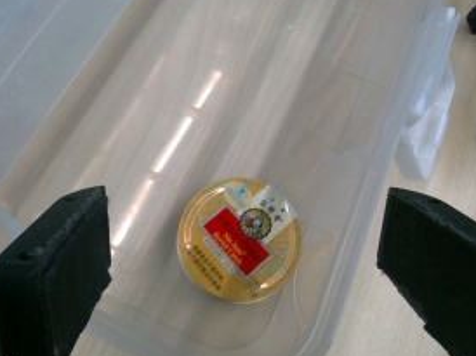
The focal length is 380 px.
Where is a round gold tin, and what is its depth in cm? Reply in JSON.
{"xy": [238, 238], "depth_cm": 20.7}
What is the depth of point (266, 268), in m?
0.203
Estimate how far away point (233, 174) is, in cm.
25.2
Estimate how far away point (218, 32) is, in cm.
29.4
